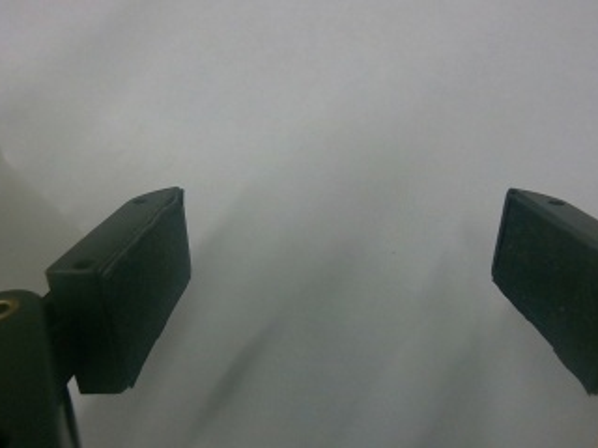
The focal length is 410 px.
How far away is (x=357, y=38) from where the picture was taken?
0.574 feet

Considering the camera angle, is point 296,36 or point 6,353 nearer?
point 6,353

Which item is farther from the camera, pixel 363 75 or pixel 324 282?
pixel 363 75

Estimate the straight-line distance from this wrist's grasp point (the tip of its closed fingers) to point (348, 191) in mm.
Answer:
30

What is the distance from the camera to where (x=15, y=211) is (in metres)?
0.160

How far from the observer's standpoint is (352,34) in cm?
17.6

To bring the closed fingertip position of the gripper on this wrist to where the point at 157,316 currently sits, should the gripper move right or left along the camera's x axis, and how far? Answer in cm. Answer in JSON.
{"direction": "left", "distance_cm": 4.6}

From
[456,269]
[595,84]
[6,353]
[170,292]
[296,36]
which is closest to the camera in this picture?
[6,353]

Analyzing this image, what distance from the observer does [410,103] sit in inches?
5.93

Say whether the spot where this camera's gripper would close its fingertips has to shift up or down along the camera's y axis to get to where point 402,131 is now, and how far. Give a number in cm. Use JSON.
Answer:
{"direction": "up", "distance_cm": 4.0}

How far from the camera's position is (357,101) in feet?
0.513

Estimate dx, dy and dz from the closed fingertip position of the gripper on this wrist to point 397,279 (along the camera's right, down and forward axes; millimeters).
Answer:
(14, 10, 7)

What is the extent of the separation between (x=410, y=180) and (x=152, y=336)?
0.092m

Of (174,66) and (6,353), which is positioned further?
(174,66)

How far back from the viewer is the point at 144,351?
8.4cm

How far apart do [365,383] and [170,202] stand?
0.068m

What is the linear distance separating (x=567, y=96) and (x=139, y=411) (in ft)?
0.567

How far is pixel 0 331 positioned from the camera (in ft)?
0.207

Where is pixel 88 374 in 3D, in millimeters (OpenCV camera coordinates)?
(-38, 27, 74)

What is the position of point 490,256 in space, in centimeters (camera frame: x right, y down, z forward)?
(5.6, 1.0, 11.7)

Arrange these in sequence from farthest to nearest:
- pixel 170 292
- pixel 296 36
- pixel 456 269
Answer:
pixel 296 36
pixel 456 269
pixel 170 292

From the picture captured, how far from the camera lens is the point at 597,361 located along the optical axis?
2.69 inches

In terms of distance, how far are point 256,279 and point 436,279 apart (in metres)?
0.054

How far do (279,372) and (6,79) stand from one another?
0.673 ft

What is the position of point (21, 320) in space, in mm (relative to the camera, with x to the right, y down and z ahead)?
(-44, 15, 66)

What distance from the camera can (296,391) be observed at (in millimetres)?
109

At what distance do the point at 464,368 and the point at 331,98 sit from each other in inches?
4.27
